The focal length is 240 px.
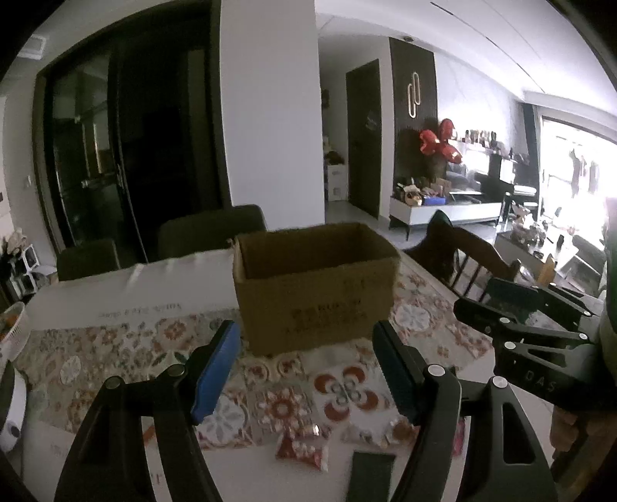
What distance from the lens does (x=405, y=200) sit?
221.5 cm

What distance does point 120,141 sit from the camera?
102.5 cm

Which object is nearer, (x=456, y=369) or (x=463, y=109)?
(x=456, y=369)

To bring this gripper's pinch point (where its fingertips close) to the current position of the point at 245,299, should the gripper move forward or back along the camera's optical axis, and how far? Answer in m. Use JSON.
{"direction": "forward", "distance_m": 0.158}

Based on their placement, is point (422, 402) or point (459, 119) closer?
point (422, 402)

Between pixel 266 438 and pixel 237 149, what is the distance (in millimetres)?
1354

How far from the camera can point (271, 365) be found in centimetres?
34.0

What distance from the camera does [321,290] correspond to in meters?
0.30

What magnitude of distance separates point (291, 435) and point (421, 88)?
3.03m

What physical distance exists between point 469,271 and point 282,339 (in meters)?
0.61

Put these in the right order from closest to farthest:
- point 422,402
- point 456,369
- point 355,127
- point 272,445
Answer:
1. point 422,402
2. point 272,445
3. point 456,369
4. point 355,127

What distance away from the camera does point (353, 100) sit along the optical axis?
9.077 ft

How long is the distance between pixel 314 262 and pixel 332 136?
12.593 feet

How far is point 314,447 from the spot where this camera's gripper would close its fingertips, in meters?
0.20

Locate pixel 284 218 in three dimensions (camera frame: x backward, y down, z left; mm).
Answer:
(-1512, -282, 138)

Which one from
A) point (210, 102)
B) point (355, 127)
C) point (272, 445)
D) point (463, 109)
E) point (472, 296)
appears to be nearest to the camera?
point (272, 445)

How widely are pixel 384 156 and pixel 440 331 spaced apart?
2.57 m

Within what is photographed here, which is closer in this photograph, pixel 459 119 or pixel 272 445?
pixel 272 445

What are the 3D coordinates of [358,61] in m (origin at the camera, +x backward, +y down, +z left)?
(-2.270, -2.677, -0.699)

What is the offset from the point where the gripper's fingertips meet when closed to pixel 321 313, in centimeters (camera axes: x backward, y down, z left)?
(-19.6, 3.7, -2.2)

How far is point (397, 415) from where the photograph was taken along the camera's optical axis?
24.9 centimetres

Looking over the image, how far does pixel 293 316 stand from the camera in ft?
1.04

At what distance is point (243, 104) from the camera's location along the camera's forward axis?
3.595 feet

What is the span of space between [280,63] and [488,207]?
3.09 metres

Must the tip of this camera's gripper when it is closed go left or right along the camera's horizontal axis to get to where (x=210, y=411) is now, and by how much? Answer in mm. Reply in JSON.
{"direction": "left", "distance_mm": 35}

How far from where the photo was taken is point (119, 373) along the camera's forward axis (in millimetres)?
295

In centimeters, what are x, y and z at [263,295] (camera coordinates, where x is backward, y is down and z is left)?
(-29.0, 4.1, 5.2)
